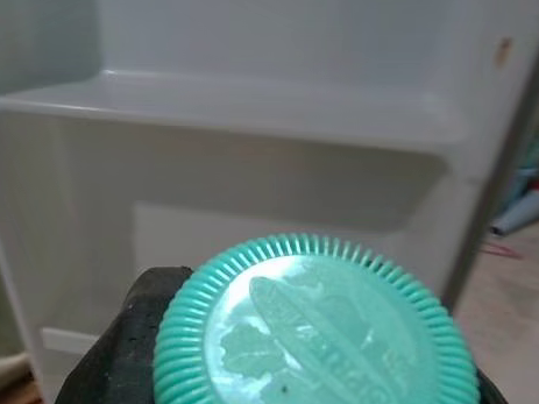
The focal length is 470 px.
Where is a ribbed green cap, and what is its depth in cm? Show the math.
Location: (316, 381)
Endpoints: (155, 385), (476, 385)
Size in the image = 476 - 155 = 321 px
Real size ≈ 4.1 cm
Distance = focal length · real size / size in the image = 470 · 4.1 / 321 = 6.0 cm
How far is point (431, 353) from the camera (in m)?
0.06
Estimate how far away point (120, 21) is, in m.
0.33
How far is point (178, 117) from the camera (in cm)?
29.8
